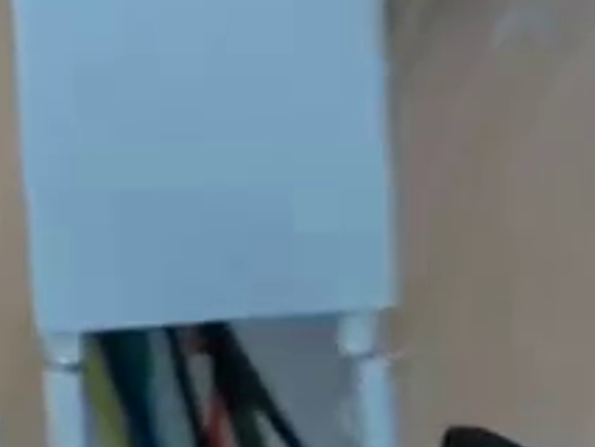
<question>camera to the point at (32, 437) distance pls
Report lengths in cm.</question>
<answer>17.6 centimeters</answer>
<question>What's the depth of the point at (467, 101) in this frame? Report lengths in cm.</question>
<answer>19.7 centimeters</answer>
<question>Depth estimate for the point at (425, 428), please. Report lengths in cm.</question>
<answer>19.5 centimeters</answer>
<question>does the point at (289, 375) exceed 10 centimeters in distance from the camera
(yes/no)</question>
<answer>yes</answer>
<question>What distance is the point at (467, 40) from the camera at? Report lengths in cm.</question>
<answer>19.7 centimeters</answer>
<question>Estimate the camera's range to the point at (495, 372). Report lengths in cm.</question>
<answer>19.8 centimeters</answer>
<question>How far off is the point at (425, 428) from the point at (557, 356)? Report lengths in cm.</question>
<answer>3.1 centimeters</answer>
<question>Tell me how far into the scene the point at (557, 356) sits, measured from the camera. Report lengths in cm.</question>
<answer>20.1 centimeters</answer>
